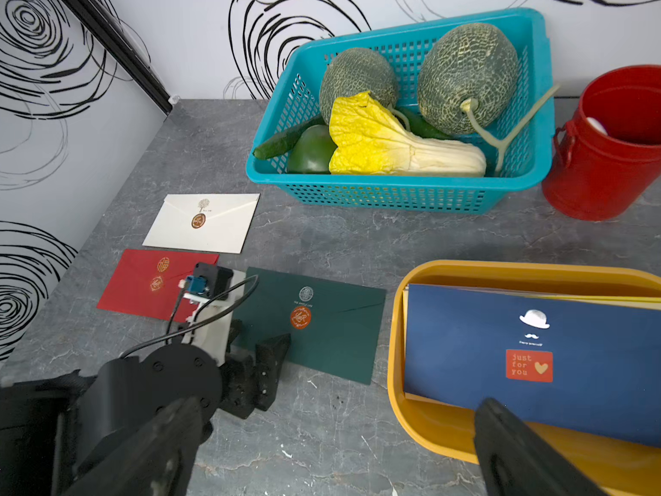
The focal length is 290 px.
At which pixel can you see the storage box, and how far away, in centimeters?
(430, 424), 28.1 centimeters

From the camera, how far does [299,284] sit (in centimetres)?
41.7

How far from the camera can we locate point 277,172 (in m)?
0.43

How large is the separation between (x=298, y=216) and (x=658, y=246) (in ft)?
1.45

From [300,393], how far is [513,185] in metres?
0.32

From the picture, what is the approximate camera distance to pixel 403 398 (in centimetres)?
29.3

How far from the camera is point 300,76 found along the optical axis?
48.0 cm

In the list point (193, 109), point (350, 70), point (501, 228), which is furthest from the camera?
point (193, 109)

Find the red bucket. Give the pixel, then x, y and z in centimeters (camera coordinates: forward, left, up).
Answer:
(599,180), at (28.6, -27.3, 6.3)

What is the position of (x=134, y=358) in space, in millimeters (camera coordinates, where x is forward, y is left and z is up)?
(197, 133, -70)

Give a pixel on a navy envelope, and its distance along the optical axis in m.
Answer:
(555, 331), 0.250 m

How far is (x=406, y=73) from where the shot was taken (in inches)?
17.93

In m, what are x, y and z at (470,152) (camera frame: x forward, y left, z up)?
(0.330, -0.162, 0.103)

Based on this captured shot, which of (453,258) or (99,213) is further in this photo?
(99,213)

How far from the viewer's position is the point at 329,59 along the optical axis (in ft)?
1.56

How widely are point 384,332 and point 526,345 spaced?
14.9cm

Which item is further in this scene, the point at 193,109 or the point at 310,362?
the point at 193,109

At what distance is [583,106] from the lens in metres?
0.29

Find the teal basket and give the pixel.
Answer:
(377,193)

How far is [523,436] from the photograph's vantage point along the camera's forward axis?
0.242 ft

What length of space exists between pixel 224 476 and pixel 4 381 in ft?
1.57
